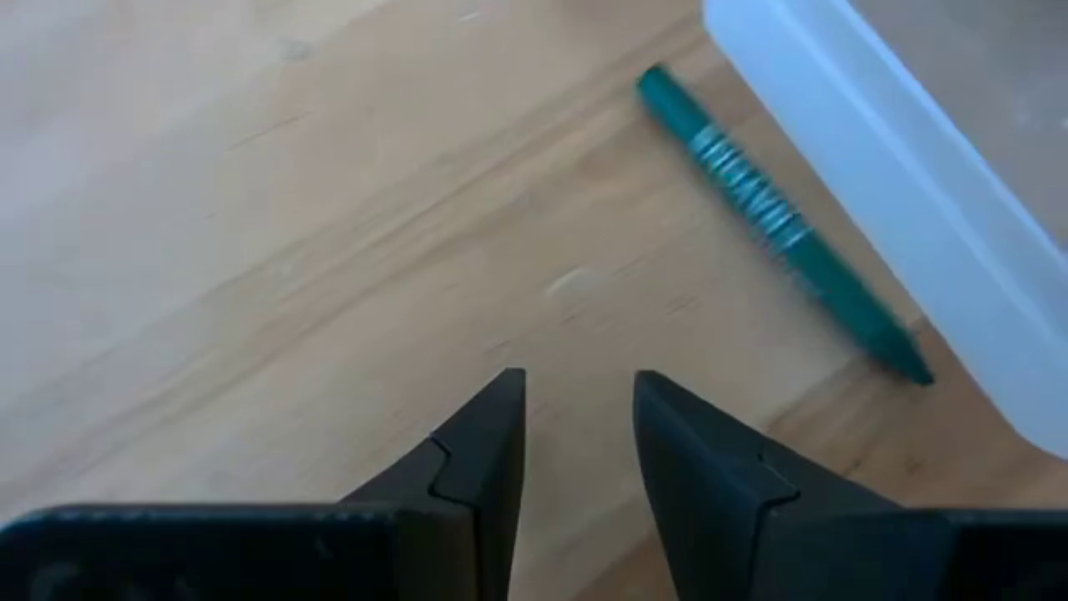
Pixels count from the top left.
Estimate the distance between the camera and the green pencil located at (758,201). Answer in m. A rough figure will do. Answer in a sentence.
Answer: The image puts the green pencil located at (758,201) at a depth of 0.12 m.
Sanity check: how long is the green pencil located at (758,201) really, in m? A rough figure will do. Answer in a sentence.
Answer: At its longest, the green pencil located at (758,201) measures roughly 0.09 m.
